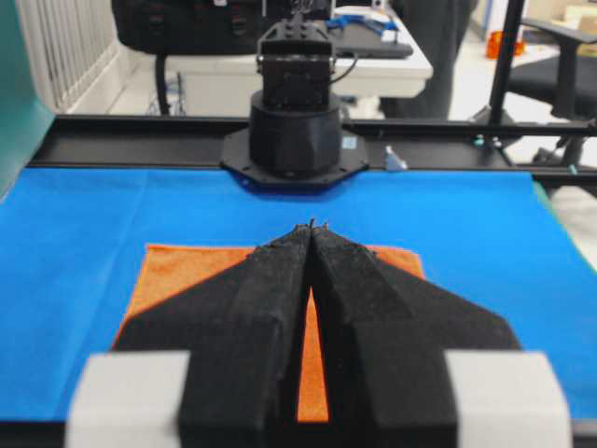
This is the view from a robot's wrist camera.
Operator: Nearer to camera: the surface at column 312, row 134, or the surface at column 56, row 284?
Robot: The surface at column 56, row 284
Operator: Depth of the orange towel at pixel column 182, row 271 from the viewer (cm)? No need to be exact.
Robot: 63 cm
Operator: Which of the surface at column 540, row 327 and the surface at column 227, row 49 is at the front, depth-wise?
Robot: The surface at column 540, row 327
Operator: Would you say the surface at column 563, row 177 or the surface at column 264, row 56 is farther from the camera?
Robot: The surface at column 563, row 177
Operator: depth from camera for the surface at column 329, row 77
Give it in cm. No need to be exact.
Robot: 72 cm
